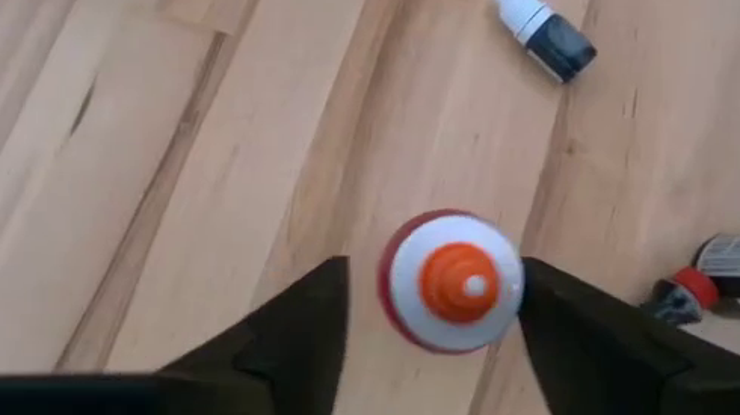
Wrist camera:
Find the distance between the spot at pixel [434, 228] and the camera. Report lengths in cm. Reply in plain English. In camera coordinates, the spot at pixel [434, 228] has a depth of 9.5 centimeters.
Find the distance between the spot at pixel [295, 350] and the camera. Report lengths in cm. Reply in plain English. In camera coordinates, the spot at pixel [295, 350] has a depth of 6.8 centimeters.
Find the distance between the spot at pixel [68, 249] and the camera. Report lengths in cm. Reply in plain English. In camera coordinates, the spot at pixel [68, 249] has a depth of 19.0 centimeters.
Find the distance between the spot at pixel [526, 207] and the camera. Report lengths in cm. Reply in plain English. In camera coordinates, the spot at pixel [526, 207] has a depth of 19.7 centimeters.
Find the distance between the spot at pixel [586, 388] and the camera. Report lengths in cm. Reply in plain English. In camera coordinates, the spot at pixel [586, 388] has a depth of 7.4 centimeters.
Find the distance between the spot at pixel [580, 24] and the camera. Report lengths in cm. Reply in plain English. In camera coordinates, the spot at pixel [580, 24] has a depth of 20.8 centimeters.
How far away from the viewer does the spot at pixel [79, 195] sit in cm? Reply in plain English. From the lens, the spot at pixel [79, 195] is about 19.3 centimeters away.
